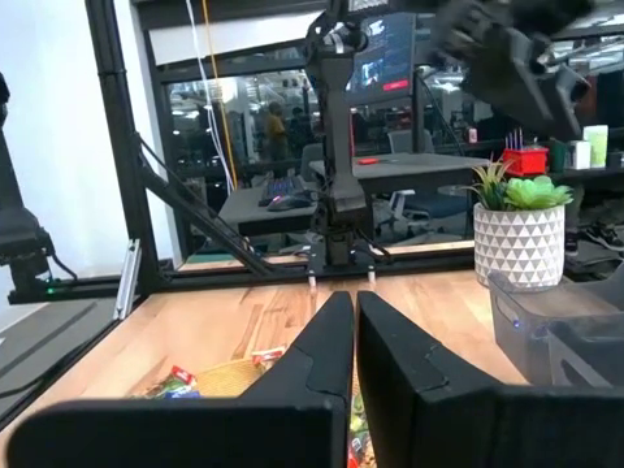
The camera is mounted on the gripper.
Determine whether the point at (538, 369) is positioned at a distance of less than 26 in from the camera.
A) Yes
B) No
A)

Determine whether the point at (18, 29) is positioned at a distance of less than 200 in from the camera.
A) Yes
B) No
A)

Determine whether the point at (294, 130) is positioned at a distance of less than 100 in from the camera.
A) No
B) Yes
A)

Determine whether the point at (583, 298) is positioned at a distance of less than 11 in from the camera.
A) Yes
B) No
B)

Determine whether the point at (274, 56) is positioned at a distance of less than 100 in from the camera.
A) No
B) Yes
A)

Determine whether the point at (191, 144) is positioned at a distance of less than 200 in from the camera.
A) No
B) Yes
B)

